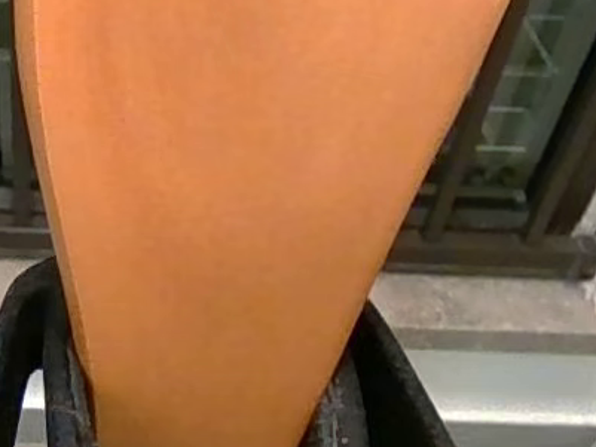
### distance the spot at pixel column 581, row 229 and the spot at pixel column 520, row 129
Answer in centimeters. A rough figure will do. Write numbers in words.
fifteen centimetres

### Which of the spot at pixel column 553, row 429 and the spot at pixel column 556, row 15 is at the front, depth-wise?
the spot at pixel column 556, row 15

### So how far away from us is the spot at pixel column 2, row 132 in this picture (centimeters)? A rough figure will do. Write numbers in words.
one hundred nine centimetres

